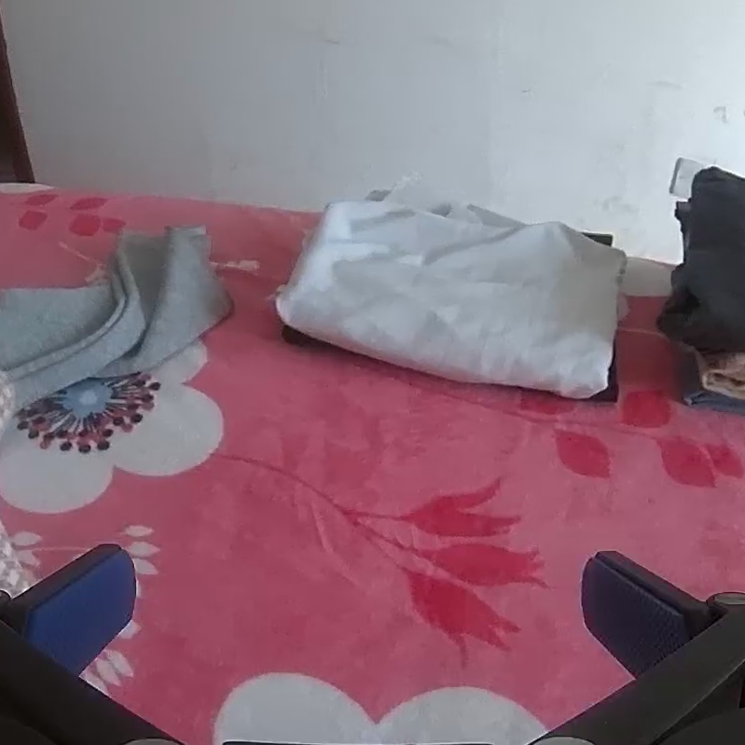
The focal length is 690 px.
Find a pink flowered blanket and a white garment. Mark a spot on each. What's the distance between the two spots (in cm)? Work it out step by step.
Pink flowered blanket: at (357, 544), depth ≈ 46.6 cm
White garment: at (456, 292), depth ≈ 61.9 cm
Offset in the image plane ≈ 21.2 cm
Depth offset = 61.9 − 46.6 = 15.3 cm
Total distance = √(offset in the image plane² + depth offset²) = √(21.2² + 15.3²) = 26.1 cm
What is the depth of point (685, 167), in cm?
128.9
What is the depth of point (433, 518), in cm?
48.3
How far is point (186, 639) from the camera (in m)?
0.406
